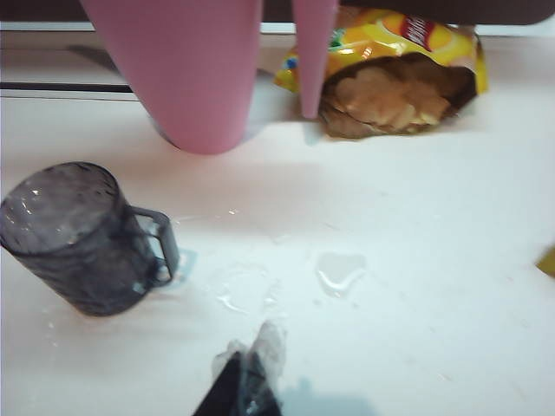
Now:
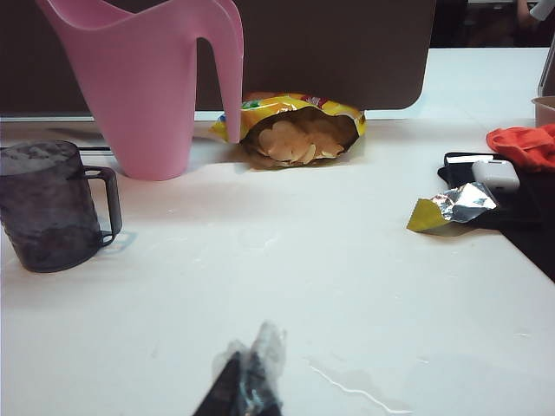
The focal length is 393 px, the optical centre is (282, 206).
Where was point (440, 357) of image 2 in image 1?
out of view
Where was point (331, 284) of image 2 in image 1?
[441, 368]
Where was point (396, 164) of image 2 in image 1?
[520, 132]
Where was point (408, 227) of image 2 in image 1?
[538, 264]
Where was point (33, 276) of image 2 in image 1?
[87, 323]
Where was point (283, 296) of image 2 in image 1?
[380, 384]
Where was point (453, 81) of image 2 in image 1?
out of view
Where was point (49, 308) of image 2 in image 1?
[112, 379]
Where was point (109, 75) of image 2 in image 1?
[142, 40]
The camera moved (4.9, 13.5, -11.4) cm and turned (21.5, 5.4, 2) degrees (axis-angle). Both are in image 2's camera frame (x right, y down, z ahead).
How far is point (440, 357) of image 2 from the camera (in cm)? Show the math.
In image 1: out of view, so can't triangulate
Depth by eye ≈ 27.3 cm
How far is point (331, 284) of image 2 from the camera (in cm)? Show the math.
In image 1: (441, 368)
Lens distortion: small
With the camera's turn undone = (441, 368) rotated by (-21.5, -5.4, -2) degrees = (445, 564)
Shift in y = 564 - 284 = 280 px
Pixels from centre = 564 - 206 = 358 px
Depth = (focal length * move down - pixels from centre * move ahead) / shift = (393 * 13.5 - 358 * (-11.4)) / 280 = (5305.5 - (-4081.2)) / 280 = 9386.7 / 280 = 33.5 cm
